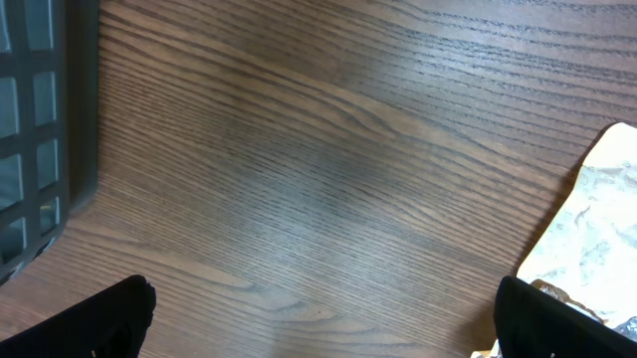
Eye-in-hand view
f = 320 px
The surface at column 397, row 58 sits 175 millimeters from the camera.
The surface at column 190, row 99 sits 199 millimeters from the camera.
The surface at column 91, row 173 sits 220 millimeters from the camera.
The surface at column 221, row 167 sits 212 millimeters from the camera.
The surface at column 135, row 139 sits 214 millimeters from the camera.
